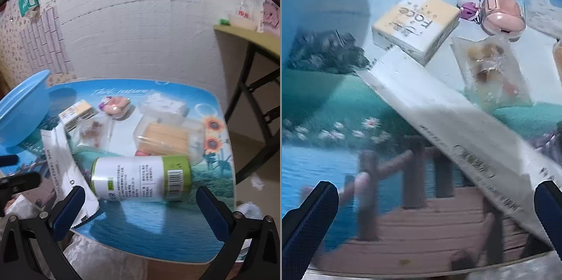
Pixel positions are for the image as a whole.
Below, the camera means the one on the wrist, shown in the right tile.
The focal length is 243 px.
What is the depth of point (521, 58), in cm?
21.9
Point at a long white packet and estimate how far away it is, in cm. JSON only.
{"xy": [456, 139], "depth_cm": 15.8}
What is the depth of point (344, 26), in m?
0.187
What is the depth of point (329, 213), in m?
0.095
